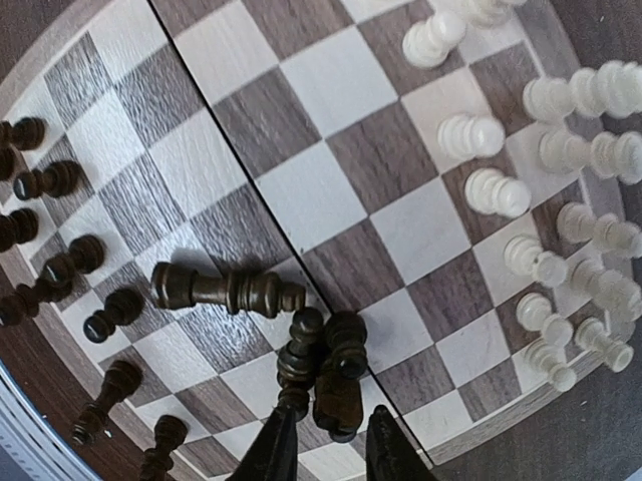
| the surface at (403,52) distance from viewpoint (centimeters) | 10 |
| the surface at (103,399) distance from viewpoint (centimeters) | 11 |
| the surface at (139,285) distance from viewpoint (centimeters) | 12 |
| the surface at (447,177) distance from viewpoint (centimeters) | 12 |
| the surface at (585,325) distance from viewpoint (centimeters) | 13 |
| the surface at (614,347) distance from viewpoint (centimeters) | 11 |
